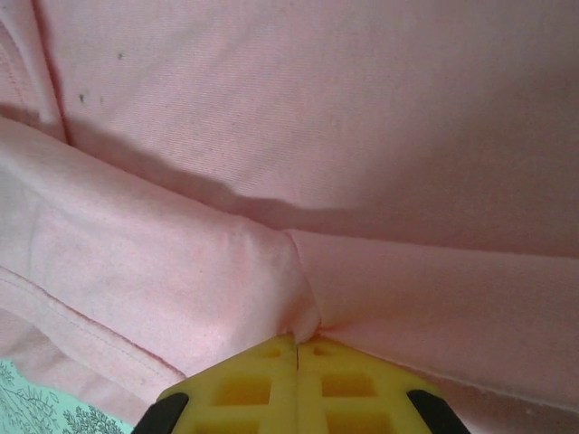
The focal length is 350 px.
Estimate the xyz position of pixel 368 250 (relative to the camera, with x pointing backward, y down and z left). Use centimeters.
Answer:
(-9.1, 0.9, -2.0)

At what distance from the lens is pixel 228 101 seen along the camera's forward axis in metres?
0.105

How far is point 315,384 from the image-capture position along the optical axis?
66mm

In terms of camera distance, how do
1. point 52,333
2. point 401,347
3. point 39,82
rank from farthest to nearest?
point 52,333
point 39,82
point 401,347

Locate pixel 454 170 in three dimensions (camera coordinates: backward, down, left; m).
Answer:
(-0.078, -0.010, -0.036)

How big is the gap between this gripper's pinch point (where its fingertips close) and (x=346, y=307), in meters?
0.017

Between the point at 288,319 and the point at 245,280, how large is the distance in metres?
0.017

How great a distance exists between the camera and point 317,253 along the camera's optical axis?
9.6 centimetres

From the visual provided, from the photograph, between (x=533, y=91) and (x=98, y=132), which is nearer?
(x=533, y=91)

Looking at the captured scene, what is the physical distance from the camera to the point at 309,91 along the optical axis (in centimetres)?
9.2

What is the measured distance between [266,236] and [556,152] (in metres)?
0.070

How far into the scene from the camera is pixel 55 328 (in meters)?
0.156

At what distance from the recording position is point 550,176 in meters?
0.070

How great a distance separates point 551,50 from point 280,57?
60 millimetres

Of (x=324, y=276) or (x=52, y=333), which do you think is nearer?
(x=324, y=276)

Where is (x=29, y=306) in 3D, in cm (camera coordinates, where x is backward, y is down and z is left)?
(-16.3, 4.2, 12.3)

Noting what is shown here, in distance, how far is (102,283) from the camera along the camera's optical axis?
0.136m

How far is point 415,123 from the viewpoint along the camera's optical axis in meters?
0.080

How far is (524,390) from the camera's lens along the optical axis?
0.079 metres

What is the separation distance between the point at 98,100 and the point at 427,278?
5.18 inches

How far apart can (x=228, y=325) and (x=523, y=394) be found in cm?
7.9

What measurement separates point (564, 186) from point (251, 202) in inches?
3.03

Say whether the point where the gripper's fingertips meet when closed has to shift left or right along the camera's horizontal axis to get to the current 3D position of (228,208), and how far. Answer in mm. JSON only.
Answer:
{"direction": "left", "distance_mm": 21}

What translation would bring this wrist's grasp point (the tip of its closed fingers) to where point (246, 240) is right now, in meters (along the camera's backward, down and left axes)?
(-0.007, -0.029, 0.014)

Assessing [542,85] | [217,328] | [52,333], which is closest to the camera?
[542,85]

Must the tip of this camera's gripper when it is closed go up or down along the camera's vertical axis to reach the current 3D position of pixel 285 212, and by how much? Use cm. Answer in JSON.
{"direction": "up", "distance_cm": 3.7}

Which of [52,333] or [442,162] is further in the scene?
[52,333]
